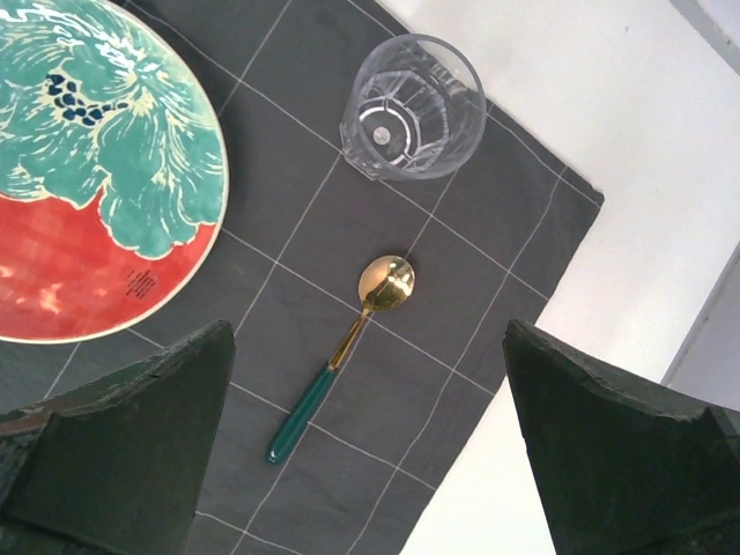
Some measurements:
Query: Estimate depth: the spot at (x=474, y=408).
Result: 0.39 m
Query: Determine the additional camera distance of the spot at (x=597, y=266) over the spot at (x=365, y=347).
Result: 0.05 m
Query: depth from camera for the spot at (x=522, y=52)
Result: 0.38 m
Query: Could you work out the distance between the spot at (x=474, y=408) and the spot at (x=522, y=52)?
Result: 0.31 m
